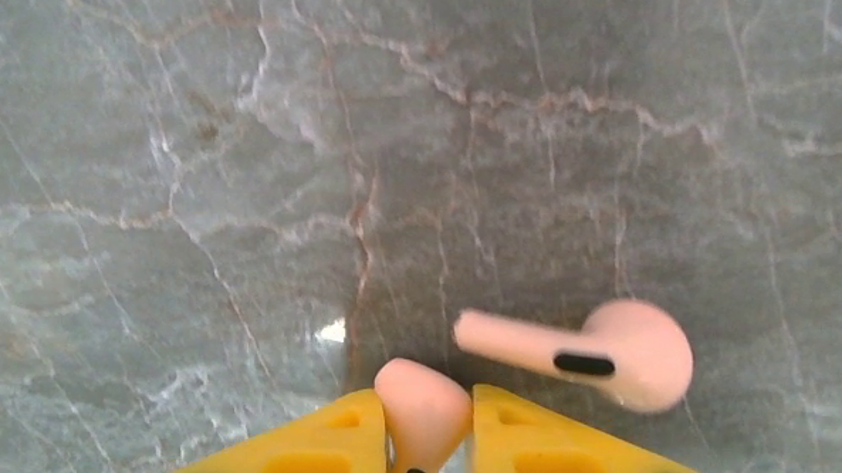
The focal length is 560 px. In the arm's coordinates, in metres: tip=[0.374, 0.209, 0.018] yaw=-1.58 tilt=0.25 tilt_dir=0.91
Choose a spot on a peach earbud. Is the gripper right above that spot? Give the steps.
Peach earbud: pixel (629, 352)
Spot straight below the gripper: (433, 415)
Offset right in the picture ≈ 0.028 m
Offset up in the picture ≈ 0.022 m
Picture right, in the arm's axes = (cos(yaw), sin(yaw)) = (cos(-1.58), sin(-1.58)) = (-0.009, -1.000)
Picture up, in the arm's axes = (-sin(yaw), cos(yaw)) = (1.000, -0.009)
Move = offset right · picture right + offset up · picture up = 0.028 · (-0.009, -1.000) + 0.022 · (1.000, -0.009) = (0.022, -0.028) m
Target = tip + move = (0.374, 0.209) + (0.022, -0.028) = (0.396, 0.181) m
Distance to move = √(0.022² + (-0.028)²) = 0.036 m
Lined up (within 0.02 m)? 0.036 ≥ 0.02, so no
